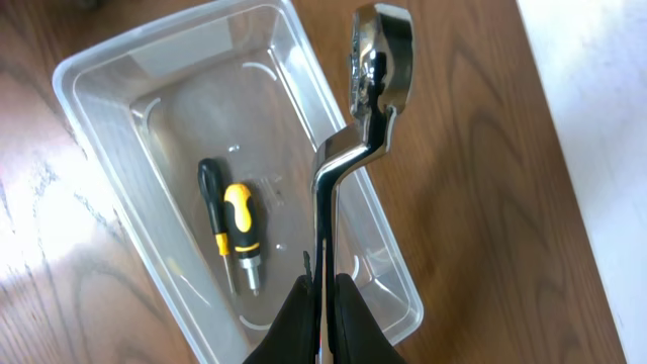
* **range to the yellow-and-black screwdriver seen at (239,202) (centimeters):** 33.7
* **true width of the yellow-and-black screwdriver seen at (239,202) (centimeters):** 2.6
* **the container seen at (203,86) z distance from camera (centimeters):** 34.1
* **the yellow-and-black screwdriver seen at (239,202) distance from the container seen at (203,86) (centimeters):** 12.7
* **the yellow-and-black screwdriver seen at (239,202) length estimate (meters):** 0.125
